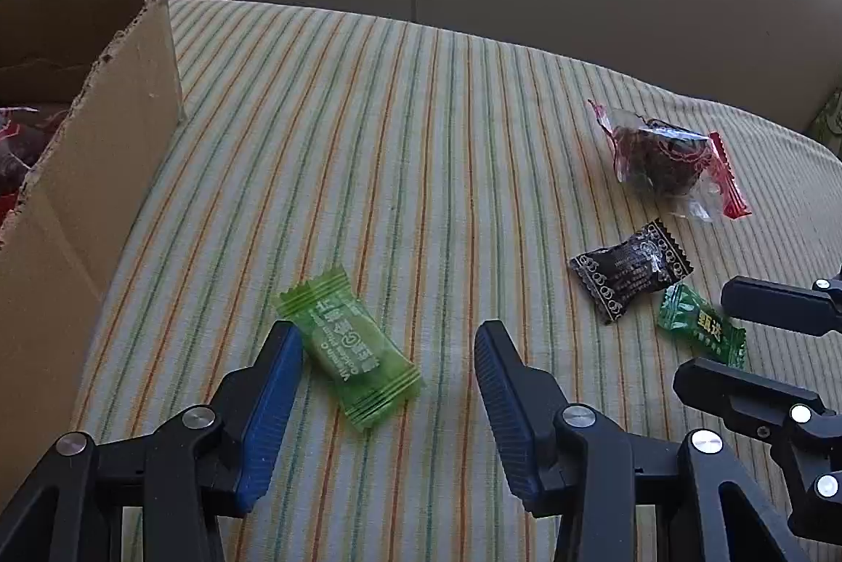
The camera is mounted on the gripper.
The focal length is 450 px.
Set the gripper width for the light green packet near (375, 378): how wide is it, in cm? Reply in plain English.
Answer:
Somewhere near 2.0cm.
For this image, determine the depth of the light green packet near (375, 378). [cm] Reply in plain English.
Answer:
12.1cm or so.
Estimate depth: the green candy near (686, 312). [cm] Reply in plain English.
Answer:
About 14.3cm from the camera.
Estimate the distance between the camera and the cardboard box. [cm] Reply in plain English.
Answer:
15.4cm.
